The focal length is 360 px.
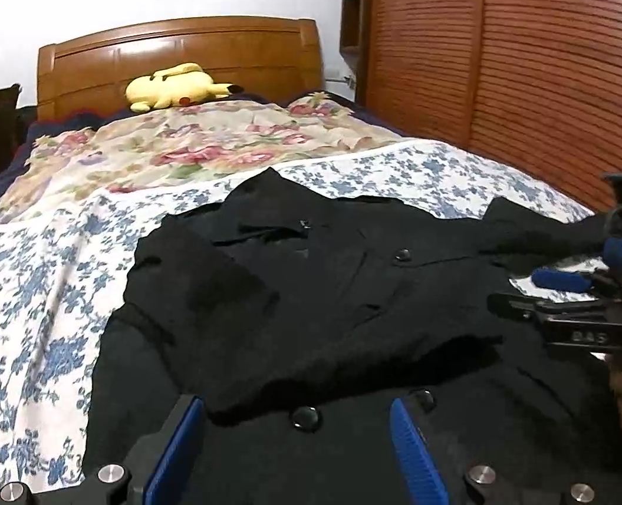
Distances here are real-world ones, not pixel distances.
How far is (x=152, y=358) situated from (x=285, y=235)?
0.818 ft

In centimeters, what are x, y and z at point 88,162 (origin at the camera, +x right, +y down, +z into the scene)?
(-63.1, -28.9, 89.9)

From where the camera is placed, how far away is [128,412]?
0.204m

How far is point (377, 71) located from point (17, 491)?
5.499 ft

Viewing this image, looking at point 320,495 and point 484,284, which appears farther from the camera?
point 484,284

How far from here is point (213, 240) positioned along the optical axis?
1.468 feet

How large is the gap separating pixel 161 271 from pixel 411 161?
1.942 feet

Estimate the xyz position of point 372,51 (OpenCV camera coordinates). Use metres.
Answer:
(0.275, -0.907, 1.438)

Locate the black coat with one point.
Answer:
[365, 330]

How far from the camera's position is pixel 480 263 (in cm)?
43.2

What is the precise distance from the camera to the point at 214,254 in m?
0.390

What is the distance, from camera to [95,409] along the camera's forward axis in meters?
0.195

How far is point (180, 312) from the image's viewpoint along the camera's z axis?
1.020 ft

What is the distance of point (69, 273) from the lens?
1.285ft

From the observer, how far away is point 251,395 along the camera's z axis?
0.243m

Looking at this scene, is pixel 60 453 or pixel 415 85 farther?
pixel 415 85

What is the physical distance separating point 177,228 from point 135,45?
1.460 metres
